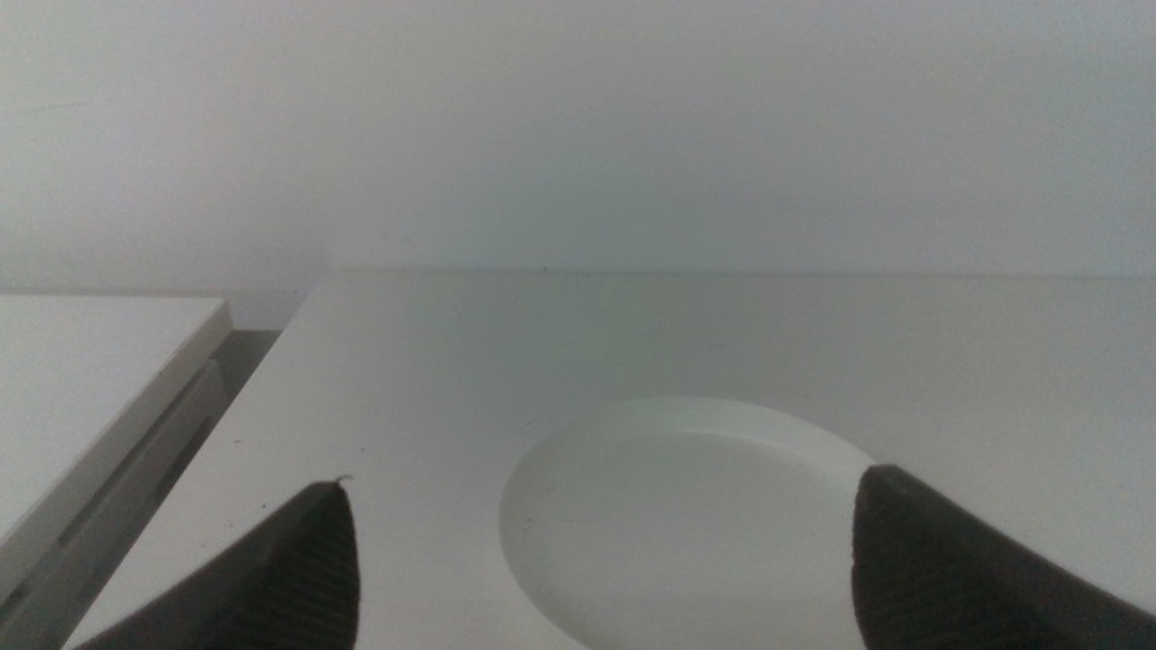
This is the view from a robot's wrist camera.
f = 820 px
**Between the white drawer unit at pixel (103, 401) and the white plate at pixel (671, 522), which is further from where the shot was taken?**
The white drawer unit.

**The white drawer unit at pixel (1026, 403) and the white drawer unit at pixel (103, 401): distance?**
0.531 m.

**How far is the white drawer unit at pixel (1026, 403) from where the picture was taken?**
0.477 m.

